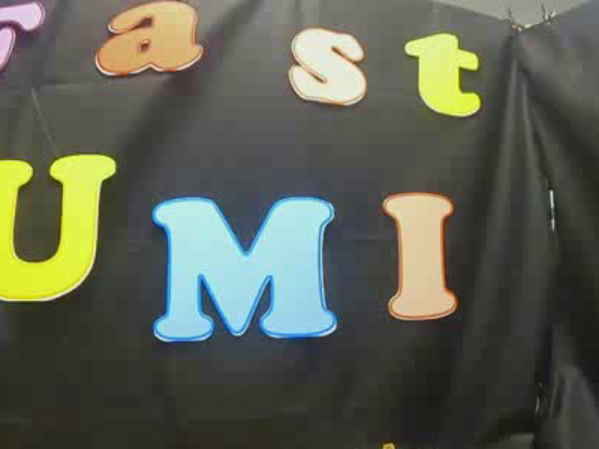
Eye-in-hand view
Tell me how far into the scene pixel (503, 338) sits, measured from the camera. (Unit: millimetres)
It's 1002 millimetres away.
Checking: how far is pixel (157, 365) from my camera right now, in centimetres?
Looks like 85 centimetres.
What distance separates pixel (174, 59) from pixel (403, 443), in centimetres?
Best guess: 108 centimetres.
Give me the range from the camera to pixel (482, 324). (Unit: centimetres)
It's roughly 101 centimetres from the lens.
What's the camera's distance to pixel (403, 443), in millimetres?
I'd say 915 millimetres.
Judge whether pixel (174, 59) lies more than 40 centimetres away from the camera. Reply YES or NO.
YES
